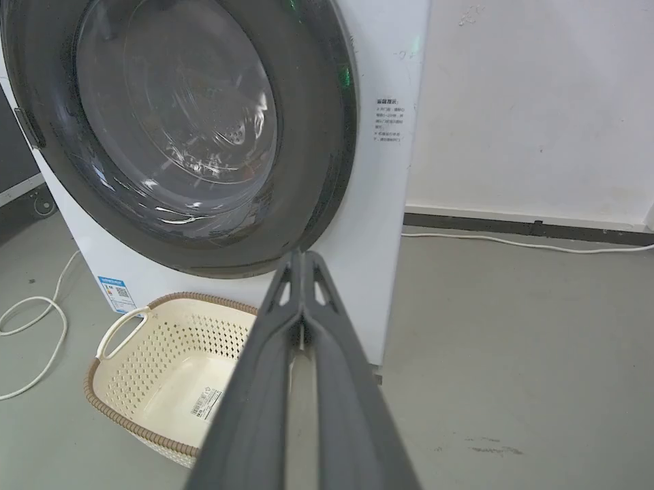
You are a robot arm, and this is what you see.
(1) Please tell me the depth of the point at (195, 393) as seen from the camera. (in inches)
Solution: It's roughly 23.7 in from the lens.
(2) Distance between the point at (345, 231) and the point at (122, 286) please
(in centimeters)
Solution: It's about 50.3 cm.
